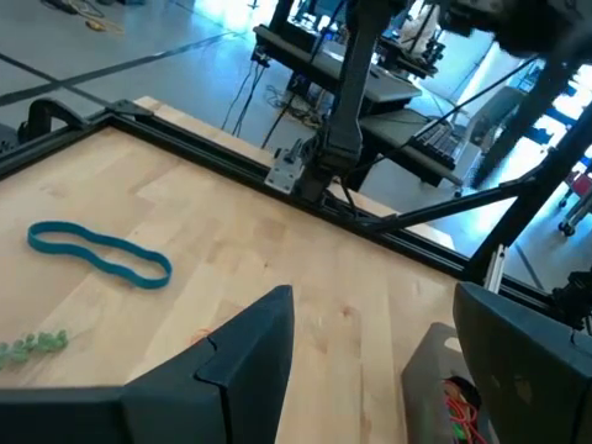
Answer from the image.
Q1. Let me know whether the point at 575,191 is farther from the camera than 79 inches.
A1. Yes.

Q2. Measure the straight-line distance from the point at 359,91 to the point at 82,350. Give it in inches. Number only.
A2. 21.6

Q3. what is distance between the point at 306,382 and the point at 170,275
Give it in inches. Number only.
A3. 8.0

